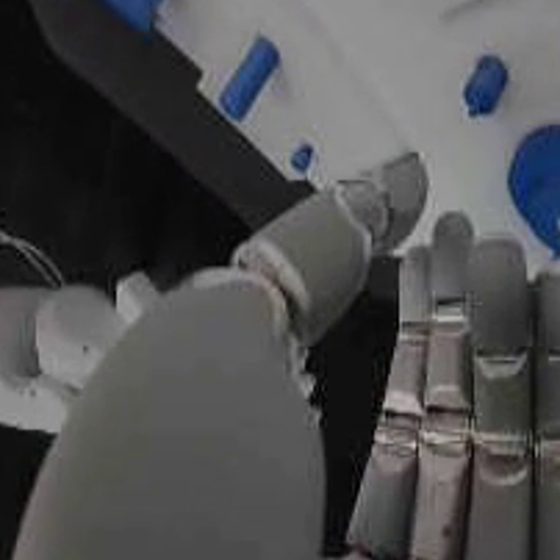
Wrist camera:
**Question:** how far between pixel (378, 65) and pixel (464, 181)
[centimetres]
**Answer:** 7.2 centimetres

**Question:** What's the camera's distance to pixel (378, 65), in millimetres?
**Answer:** 166 millimetres

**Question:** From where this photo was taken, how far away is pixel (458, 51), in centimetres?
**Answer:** 12.9 centimetres

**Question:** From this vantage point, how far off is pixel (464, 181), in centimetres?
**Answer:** 19.1 centimetres

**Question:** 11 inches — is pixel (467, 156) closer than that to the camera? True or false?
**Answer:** True

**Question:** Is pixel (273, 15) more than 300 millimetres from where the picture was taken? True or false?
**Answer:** False

